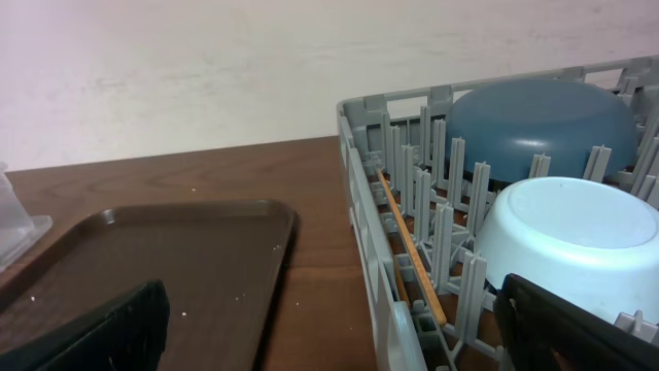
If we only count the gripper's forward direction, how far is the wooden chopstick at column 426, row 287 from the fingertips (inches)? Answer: 5.5
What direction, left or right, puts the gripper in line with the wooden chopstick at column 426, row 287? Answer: right
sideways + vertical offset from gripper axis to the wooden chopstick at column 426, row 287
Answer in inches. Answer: right: 3.2; down: 4.6
